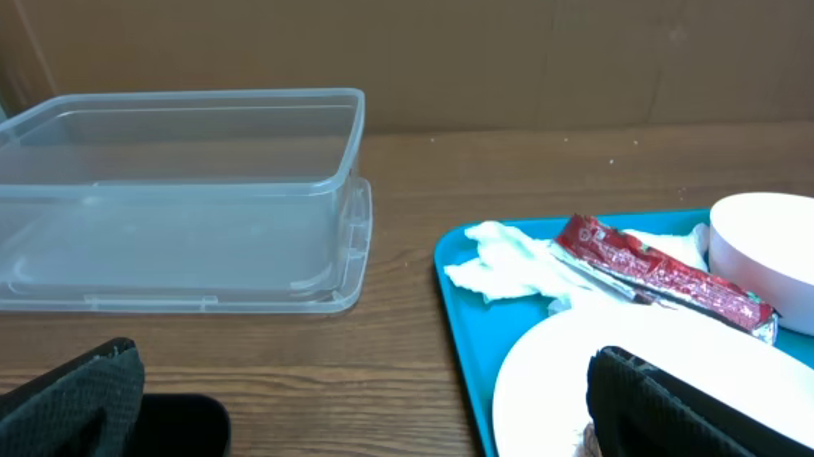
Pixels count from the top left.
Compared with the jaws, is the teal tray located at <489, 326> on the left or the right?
Right.
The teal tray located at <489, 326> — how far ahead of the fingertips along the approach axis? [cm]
Approx. 17.4cm.
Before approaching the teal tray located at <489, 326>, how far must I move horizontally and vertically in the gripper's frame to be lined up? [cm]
Right 8.1cm, then down 14.3cm.
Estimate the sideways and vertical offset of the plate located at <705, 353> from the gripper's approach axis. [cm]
Right 19.5cm, then down 12.7cm.
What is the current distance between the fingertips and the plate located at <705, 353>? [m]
Approx. 0.267m.
